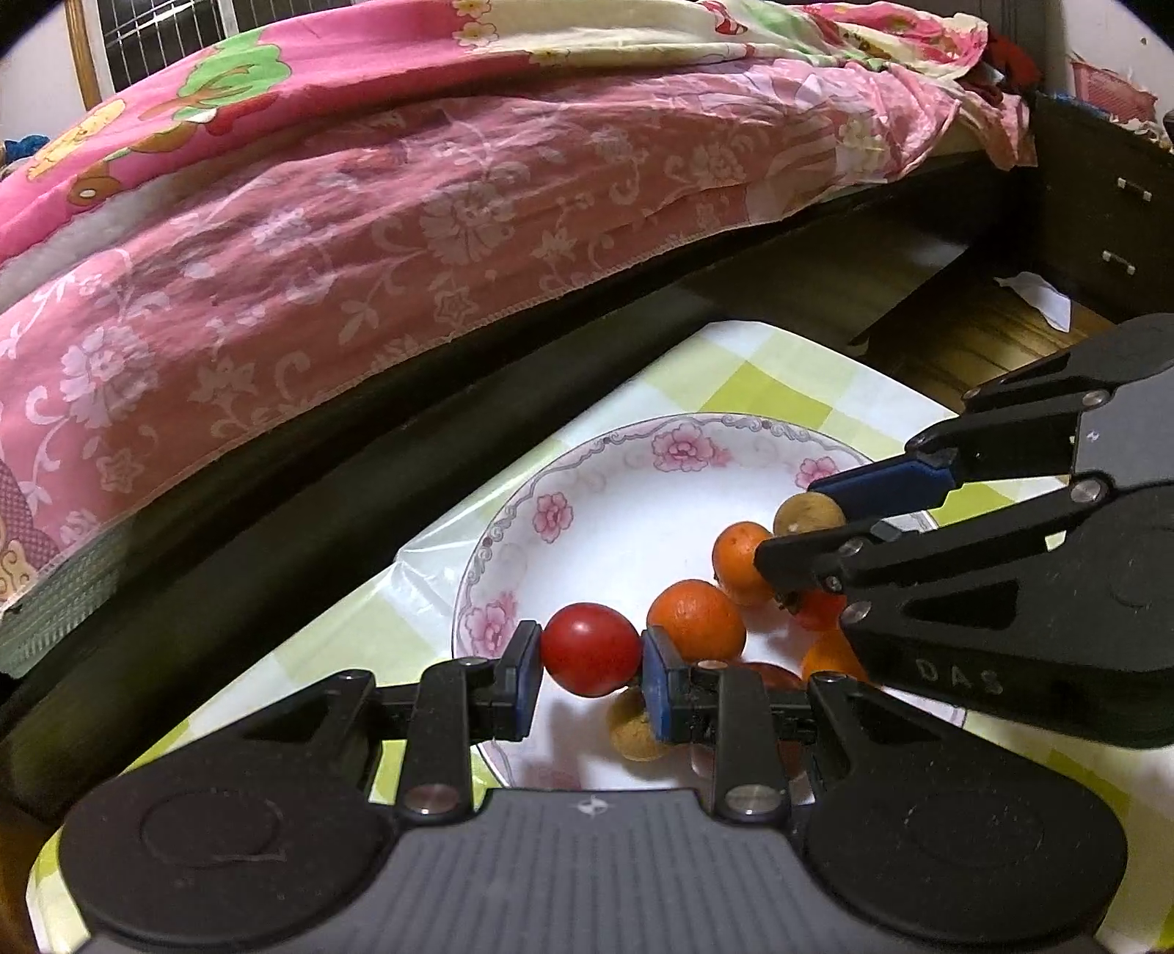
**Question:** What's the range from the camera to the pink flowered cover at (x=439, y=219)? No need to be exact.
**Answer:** 20 cm

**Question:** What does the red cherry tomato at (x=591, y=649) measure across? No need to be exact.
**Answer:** 3 cm

